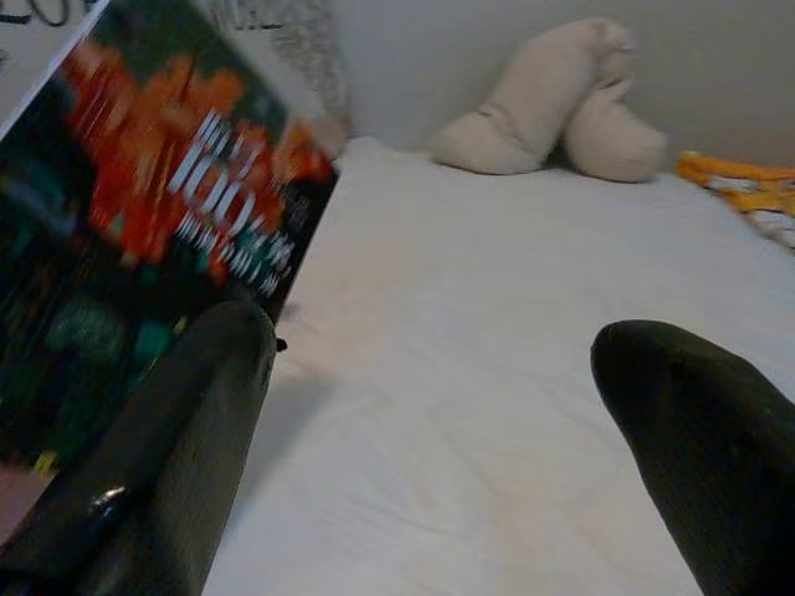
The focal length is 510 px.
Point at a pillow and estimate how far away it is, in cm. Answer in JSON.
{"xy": [611, 154], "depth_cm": 97.5}
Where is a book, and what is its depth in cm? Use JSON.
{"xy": [167, 189], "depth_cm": 22.7}
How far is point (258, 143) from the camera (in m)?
0.27
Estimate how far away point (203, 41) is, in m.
0.23
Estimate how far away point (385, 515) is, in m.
0.30
